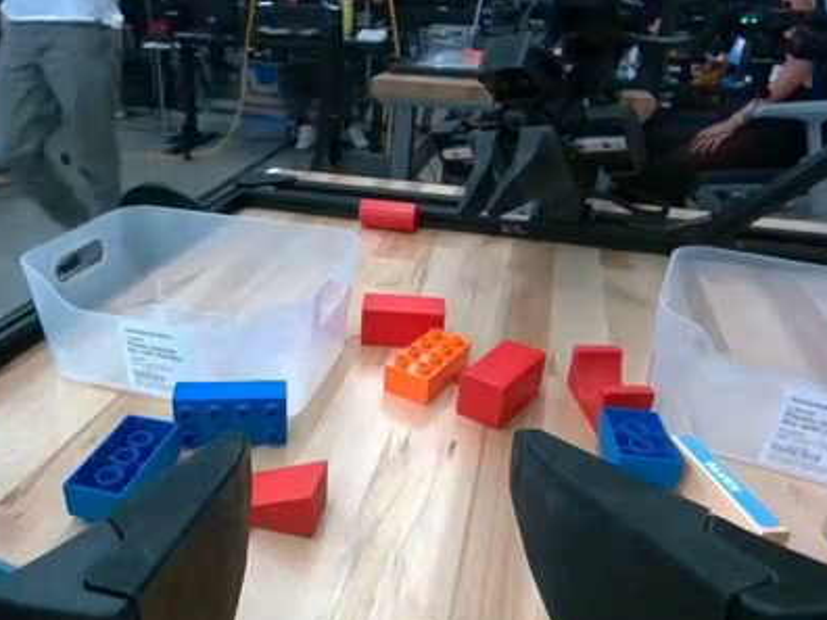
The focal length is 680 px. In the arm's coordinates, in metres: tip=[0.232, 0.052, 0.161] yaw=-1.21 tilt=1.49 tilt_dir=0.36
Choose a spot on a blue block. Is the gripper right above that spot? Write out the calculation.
Blue block: at (216, 406)
Spot straight below the gripper: below the picture
Gap right in the picture ≈ -0.066 m
Gap up in the picture ≈ 0.238 m
Picture right, in the arm's axes = (cos(yaw), sin(yaw)) = (cos(-1.21), sin(-1.21)) = (0.353, -0.936)
Picture up, in the arm's axes = (-sin(yaw), cos(yaw)) = (0.936, 0.353)
Move = gap right * picture right + gap up * picture up = -0.066 * (0.353, -0.936) + 0.238 * (0.936, 0.353) = (0.199, 0.146) m
Goal = tip + move = (0.232, 0.052) + (0.199, 0.146) = (0.431, 0.198) m
Length of the move = sqrt(0.199^2 + 0.146^2) = 0.247 m
Lined up (within 0.02 m)? 0.247 >= 0.02, so no
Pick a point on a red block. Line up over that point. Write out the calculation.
Red block: at (504, 380)
Spot straight below the gripper: below the picture
Gap right in the picture ≈ 0.103 m
Gap up in the picture ≈ 0.270 m
Picture right, in the arm's axes = (cos(yaw), sin(yaw)) = (cos(-1.21), sin(-1.21)) = (0.353, -0.936)
Picture up, in the arm's axes = (-sin(yaw), cos(yaw)) = (0.936, 0.353)
Move = gap right * picture right + gap up * picture up = 0.103 * (0.353, -0.936) + 0.270 * (0.936, 0.353) = (0.289, -0.001) m
Goal = tip + move = (0.232, 0.052) + (0.289, -0.001) = (0.521, 0.051) m
Length of the move = sqrt(0.289^2 + (-0.001)^2) = 0.289 m
Lined up before the move (within 0.02 m)? 0.289 >= 0.02, so no
